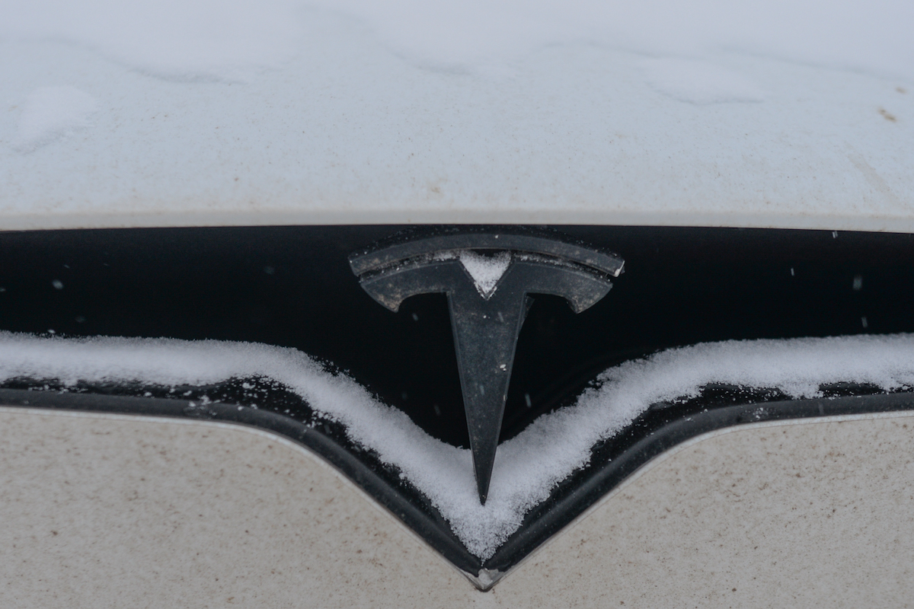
Prompt: To grasp the tesla t badge located at 486,303, what opening width is needed? Tell me briefly.
Response: Somewhere near 0.087 m.

